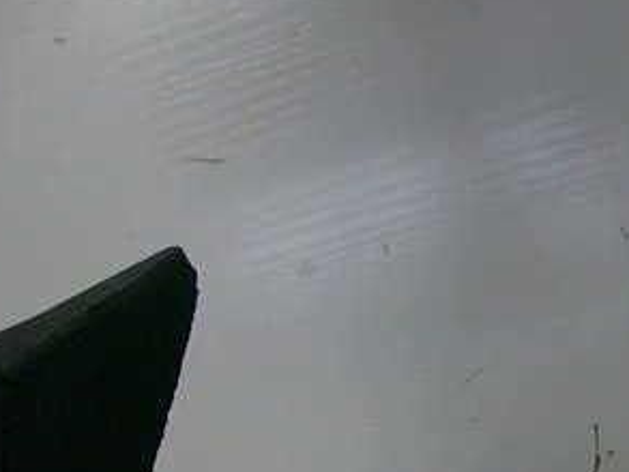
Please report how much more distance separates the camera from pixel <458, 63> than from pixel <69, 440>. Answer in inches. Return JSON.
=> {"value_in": 6.0}
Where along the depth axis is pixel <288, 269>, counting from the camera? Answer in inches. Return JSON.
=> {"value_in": 11.9}
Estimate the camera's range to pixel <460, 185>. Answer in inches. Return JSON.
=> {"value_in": 11.1}
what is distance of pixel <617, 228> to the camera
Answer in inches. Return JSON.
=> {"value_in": 11.2}
